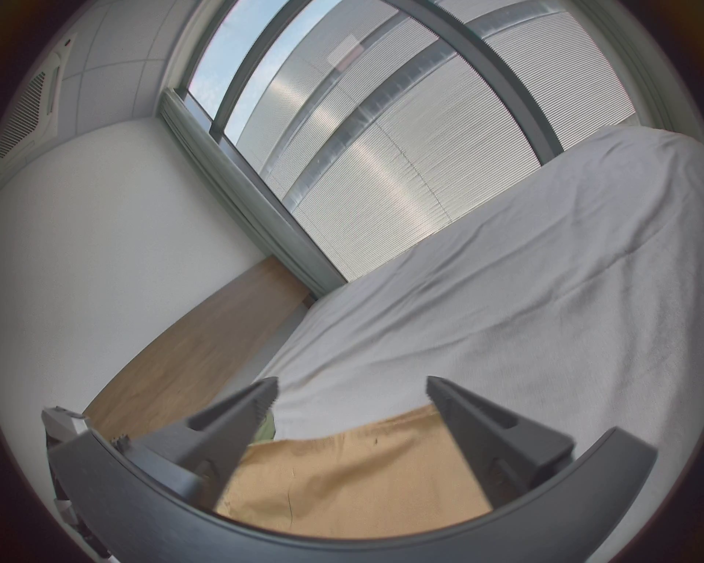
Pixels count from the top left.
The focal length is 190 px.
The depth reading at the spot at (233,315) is 37 inches.
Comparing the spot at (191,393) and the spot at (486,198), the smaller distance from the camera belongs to the spot at (191,393).
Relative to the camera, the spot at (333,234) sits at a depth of 47 inches.
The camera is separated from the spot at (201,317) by 32 inches.
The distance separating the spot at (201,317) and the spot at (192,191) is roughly 39 inches.
